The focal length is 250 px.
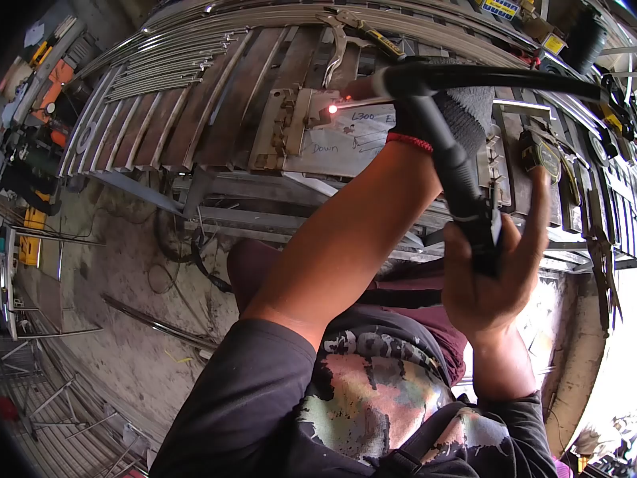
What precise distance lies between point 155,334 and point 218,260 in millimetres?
665

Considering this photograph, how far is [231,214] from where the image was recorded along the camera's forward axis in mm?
1169

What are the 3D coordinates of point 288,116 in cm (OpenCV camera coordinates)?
(-4.2, -16.2, 29.7)

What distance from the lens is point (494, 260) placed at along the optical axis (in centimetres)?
17.1

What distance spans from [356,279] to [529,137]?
13.86 inches

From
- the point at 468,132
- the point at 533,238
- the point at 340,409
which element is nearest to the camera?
the point at 533,238

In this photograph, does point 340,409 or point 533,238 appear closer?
point 533,238

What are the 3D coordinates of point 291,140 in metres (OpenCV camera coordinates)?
(-0.035, -0.121, 0.286)

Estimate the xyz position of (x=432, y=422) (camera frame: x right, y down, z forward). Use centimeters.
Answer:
(11.9, 19.7, 18.6)

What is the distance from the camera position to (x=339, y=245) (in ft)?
0.70

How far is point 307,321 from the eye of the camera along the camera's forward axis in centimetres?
25.7

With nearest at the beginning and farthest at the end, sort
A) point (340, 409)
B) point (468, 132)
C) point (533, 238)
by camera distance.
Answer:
point (533, 238), point (468, 132), point (340, 409)

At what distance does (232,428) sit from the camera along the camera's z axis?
0.15 m

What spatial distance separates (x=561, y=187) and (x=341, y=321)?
1.558 ft

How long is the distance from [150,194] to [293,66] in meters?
0.92

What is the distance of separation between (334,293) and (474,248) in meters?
0.14

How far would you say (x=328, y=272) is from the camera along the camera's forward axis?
22.4 cm

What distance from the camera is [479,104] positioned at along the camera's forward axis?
0.16 metres

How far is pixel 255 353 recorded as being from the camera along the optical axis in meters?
0.21

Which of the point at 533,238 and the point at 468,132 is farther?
the point at 468,132

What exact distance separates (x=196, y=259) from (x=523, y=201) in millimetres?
1145

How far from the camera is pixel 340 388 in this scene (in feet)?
0.80
